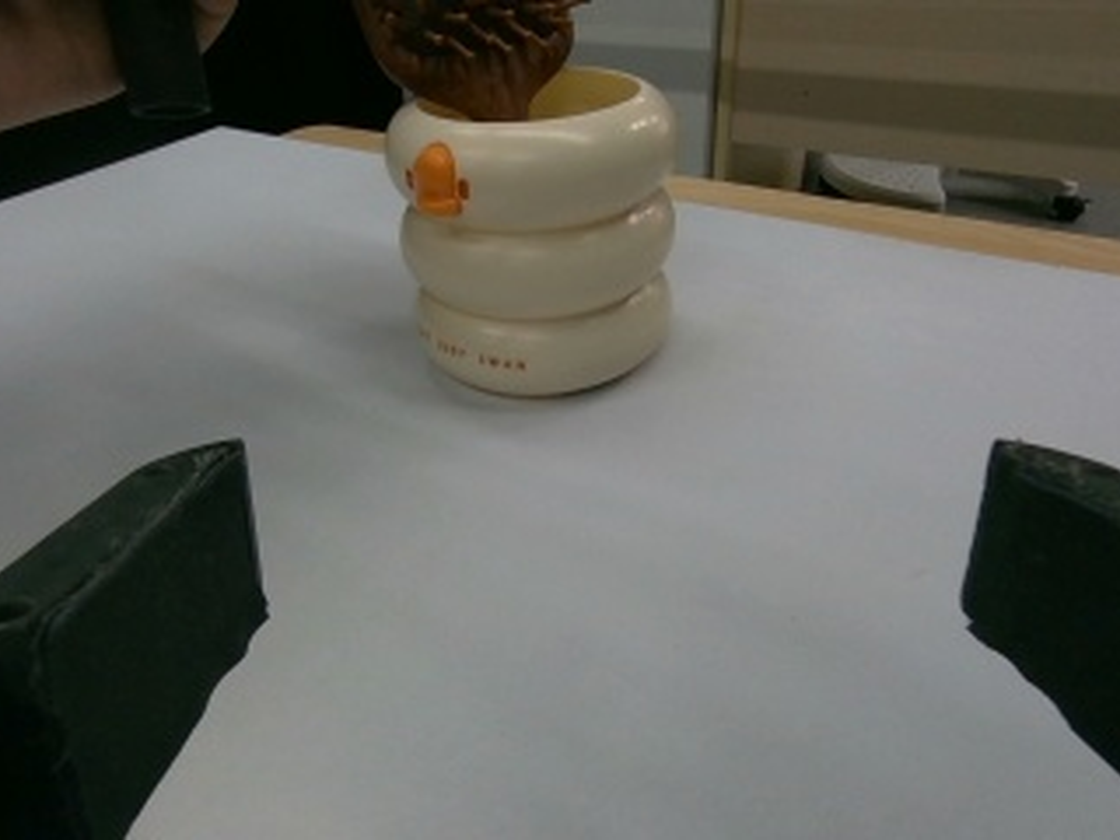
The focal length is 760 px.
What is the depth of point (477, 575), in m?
0.219
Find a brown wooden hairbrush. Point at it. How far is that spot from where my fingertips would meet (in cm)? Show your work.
Where the fingertips would meet: at (601, 463), depth ≈ 11.2 cm
Brown wooden hairbrush: at (474, 54), depth ≈ 25.6 cm
Ahead = object depth - fingertip depth = 25.6 - 11.2 = 14.4 cm
Right of the fingertips ≈ -3.1 cm
Down from the fingertips ≈ -13.0 cm
Total distance = sqrt(ahead^2 + right^2 + down^2) = sqrt(14.4^2 + (-3.1)^2 + (-13.0)^2) = 19.6 cm
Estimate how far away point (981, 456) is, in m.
0.246
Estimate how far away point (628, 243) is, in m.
0.260
